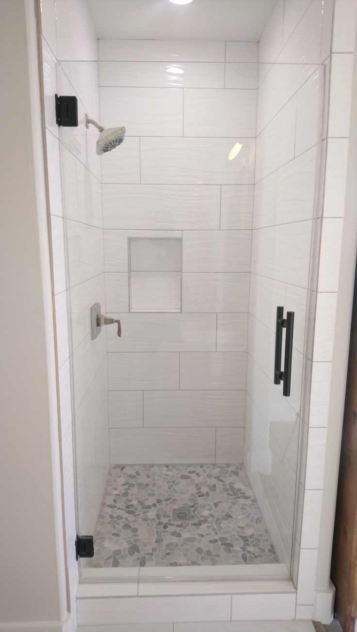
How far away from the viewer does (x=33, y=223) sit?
1.04m

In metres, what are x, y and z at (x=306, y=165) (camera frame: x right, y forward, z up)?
(0.44, 1.29, 0.51)

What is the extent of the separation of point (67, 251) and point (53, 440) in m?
0.60

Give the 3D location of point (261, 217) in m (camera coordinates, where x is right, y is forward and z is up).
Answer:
(0.36, 1.66, 0.43)

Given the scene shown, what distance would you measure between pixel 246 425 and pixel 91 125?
1490 mm

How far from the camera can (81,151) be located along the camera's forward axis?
1.37 meters

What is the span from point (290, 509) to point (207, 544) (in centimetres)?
42

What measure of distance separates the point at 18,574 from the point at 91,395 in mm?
639

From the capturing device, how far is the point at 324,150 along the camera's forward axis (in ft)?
3.83

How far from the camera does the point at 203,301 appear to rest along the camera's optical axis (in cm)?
178

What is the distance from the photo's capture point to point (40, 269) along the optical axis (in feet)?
3.50

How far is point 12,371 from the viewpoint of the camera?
112 cm

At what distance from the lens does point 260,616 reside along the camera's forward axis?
1403 millimetres

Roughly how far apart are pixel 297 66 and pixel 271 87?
17 cm

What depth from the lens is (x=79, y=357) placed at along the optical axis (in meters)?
1.39

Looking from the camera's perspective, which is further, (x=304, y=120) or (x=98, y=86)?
(x=98, y=86)

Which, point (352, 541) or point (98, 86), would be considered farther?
point (98, 86)

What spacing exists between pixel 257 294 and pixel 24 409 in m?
1.07

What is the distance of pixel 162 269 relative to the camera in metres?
1.69

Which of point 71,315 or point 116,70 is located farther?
point 116,70

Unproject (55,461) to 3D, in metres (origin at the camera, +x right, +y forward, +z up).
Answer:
(-0.38, 1.18, -0.45)
